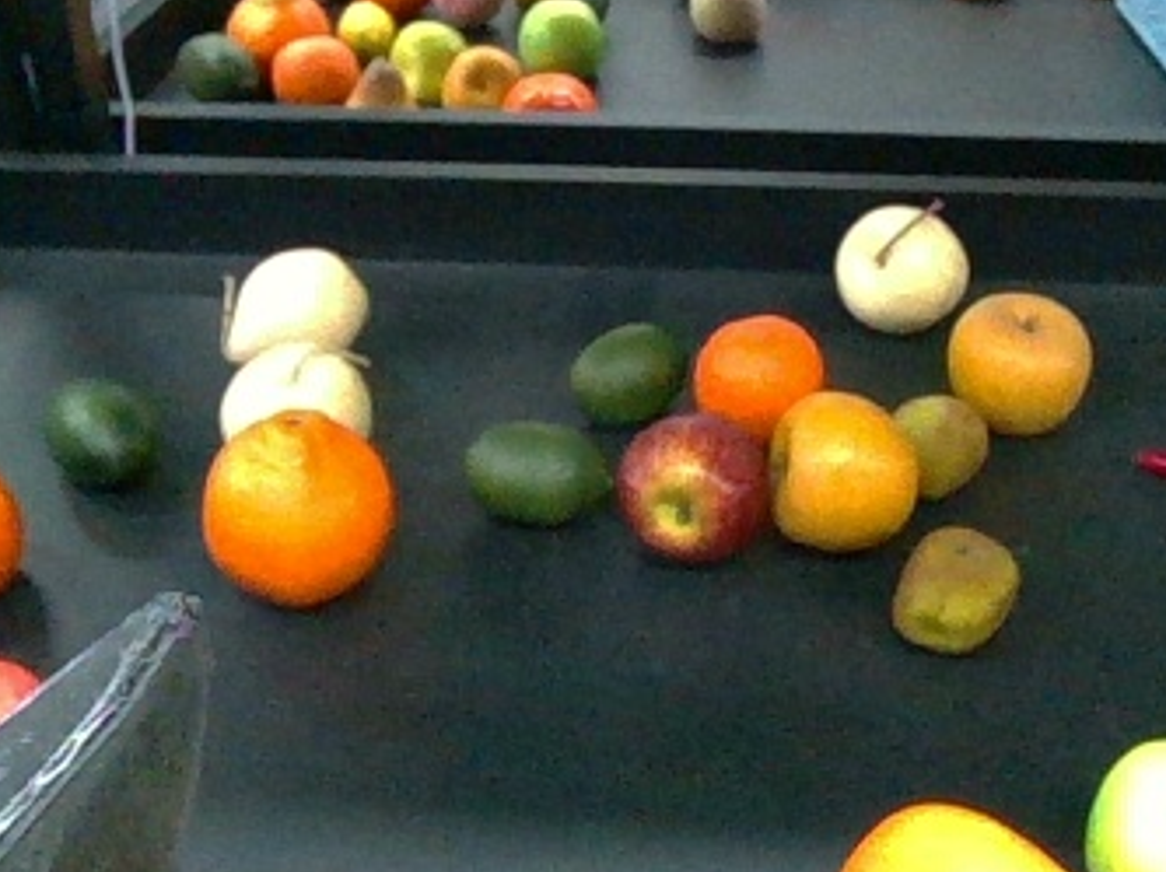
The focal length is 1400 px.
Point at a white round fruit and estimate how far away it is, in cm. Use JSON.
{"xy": [905, 267], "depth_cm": 93.7}
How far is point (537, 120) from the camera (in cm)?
112.9
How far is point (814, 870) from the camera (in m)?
0.585
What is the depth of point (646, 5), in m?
1.600
